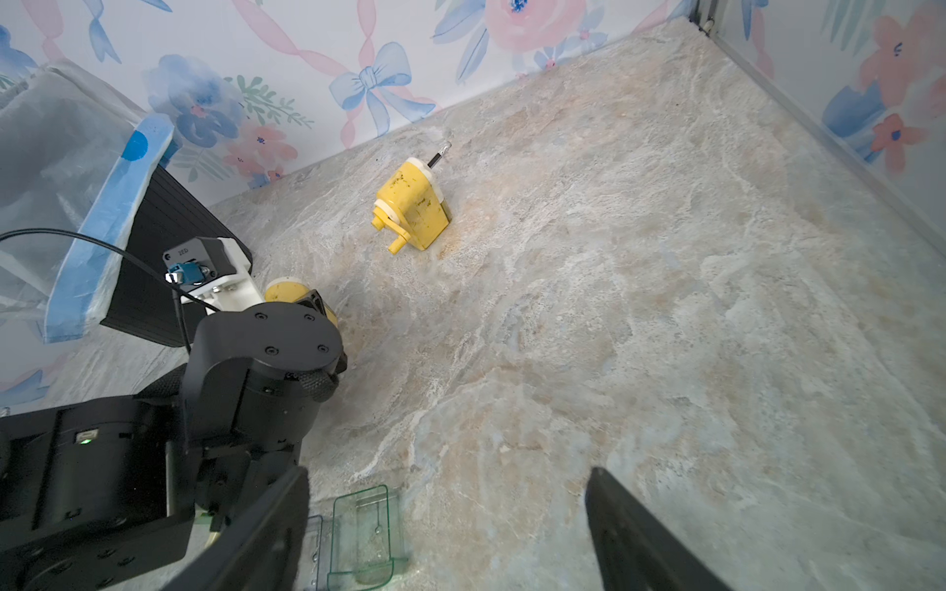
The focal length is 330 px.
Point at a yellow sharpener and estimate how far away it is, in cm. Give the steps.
Pixel: (409, 206)
Edge pixels: (383, 185), (438, 235)
Size in pixels = √((438 - 383)² + (235 - 185)²) = 74 px
Real size ≈ 8.7 cm
Depth = focal length · real size / size in pixels = 330 · 8.7 / 74 = 38.8 cm
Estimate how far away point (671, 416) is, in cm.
25.2
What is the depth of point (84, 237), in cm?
31.7
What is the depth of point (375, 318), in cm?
39.5
